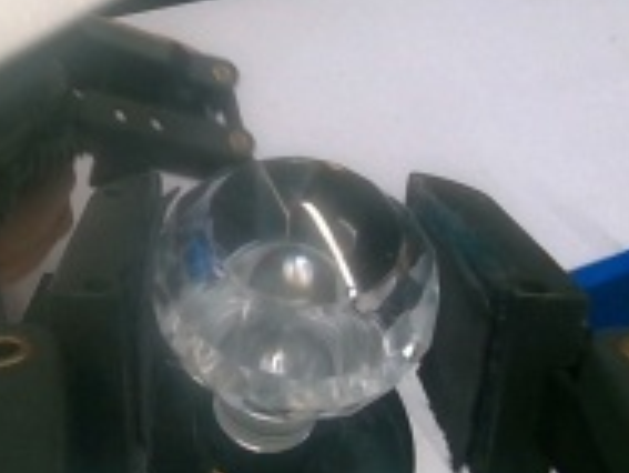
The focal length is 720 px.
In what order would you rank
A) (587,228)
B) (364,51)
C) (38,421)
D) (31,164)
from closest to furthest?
(38,421), (31,164), (587,228), (364,51)

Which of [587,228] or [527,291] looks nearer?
[527,291]

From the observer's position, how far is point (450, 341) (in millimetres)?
94

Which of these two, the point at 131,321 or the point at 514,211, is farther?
the point at 514,211

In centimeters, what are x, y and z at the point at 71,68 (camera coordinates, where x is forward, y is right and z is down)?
(18.2, -6.4, -4.4)

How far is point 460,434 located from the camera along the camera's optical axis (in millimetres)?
90

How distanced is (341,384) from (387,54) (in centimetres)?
37.8

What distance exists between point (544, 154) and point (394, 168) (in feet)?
0.243

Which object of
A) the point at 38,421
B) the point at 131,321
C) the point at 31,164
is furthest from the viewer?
the point at 31,164

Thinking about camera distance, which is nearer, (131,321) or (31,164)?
(131,321)

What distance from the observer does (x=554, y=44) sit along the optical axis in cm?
45.0

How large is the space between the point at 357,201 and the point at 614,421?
38 millimetres

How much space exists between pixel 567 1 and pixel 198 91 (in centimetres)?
37.2

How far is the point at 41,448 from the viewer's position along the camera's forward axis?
0.058m

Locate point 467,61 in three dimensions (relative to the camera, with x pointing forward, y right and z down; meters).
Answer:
(0.433, 0.088, -0.102)

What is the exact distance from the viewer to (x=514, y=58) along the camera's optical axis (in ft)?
1.431

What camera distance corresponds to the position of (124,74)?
189 millimetres

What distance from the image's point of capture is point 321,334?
3.28 inches

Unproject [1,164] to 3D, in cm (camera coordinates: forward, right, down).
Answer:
(16.9, -7.7, -1.8)

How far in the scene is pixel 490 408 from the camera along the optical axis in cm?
8.5

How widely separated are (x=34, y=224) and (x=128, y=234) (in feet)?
0.430

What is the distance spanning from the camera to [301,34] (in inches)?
17.82
